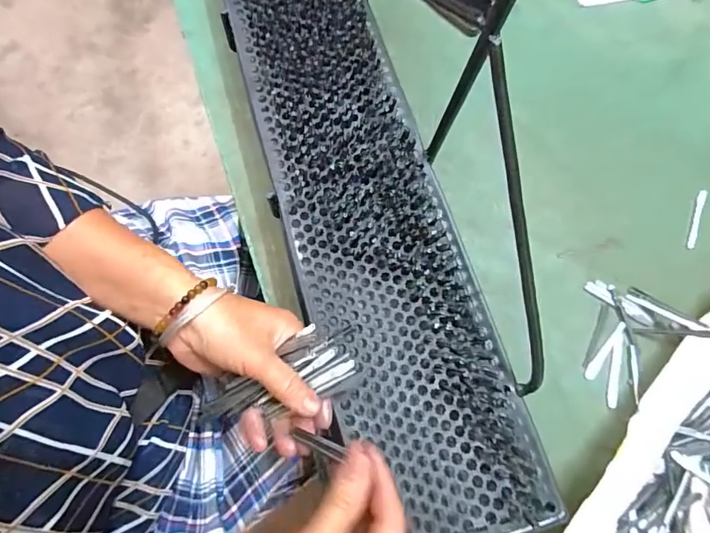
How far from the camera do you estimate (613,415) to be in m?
0.419

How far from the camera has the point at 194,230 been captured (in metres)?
0.488

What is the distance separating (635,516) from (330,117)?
42.6 centimetres

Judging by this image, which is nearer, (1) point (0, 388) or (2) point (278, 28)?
(1) point (0, 388)

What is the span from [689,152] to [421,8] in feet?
1.129

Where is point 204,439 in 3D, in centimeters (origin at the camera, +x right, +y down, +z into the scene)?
(-13.8, 15.5, 40.1)

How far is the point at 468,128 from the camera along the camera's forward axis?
474 millimetres

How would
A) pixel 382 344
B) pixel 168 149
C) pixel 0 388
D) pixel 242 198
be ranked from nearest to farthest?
pixel 0 388 → pixel 382 344 → pixel 242 198 → pixel 168 149

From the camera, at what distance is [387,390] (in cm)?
35.6

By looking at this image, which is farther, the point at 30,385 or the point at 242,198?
the point at 242,198

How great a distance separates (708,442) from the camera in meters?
0.403

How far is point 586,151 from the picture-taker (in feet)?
1.624

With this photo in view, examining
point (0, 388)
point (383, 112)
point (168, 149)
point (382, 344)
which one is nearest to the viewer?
point (0, 388)

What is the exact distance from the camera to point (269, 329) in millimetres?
313

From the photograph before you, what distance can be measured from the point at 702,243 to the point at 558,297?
165 mm

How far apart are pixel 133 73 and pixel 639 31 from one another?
1196 millimetres

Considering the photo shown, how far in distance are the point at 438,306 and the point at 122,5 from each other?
136.7 centimetres

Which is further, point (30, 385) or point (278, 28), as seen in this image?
point (278, 28)

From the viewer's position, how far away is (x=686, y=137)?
501 millimetres

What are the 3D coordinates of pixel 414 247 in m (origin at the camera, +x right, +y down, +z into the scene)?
(0.049, -0.018, 0.377)

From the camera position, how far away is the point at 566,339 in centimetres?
43.3

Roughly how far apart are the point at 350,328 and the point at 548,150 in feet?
1.020

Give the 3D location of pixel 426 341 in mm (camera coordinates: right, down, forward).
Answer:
(57, 60, 364)
